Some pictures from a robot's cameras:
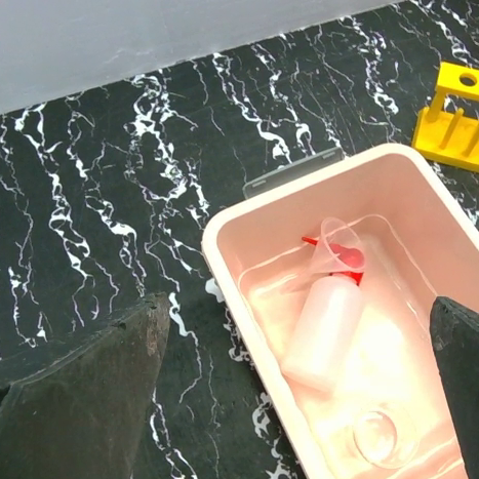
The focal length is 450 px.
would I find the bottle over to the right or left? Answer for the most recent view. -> Right
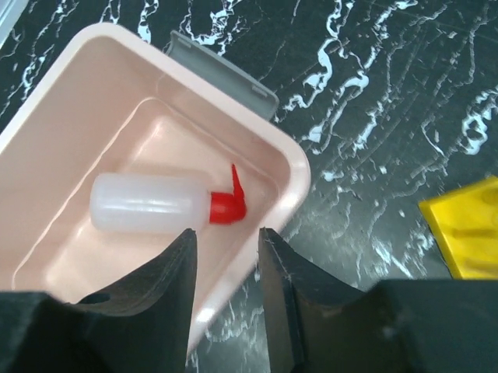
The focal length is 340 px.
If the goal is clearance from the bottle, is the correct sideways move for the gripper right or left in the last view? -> Right
